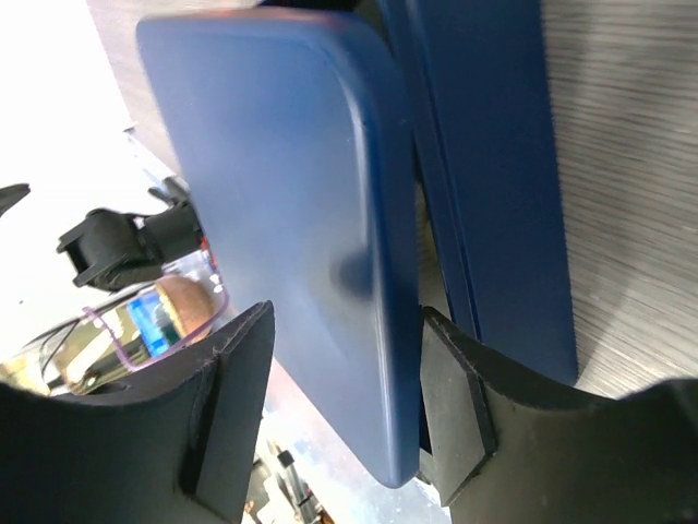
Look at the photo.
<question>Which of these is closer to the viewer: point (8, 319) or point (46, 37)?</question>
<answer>Point (8, 319).</answer>
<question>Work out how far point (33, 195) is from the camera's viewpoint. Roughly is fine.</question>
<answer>~690 mm.</answer>
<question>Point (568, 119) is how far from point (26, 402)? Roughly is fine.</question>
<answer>~149 mm.</answer>
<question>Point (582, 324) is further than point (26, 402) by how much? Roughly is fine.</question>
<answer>~123 mm.</answer>
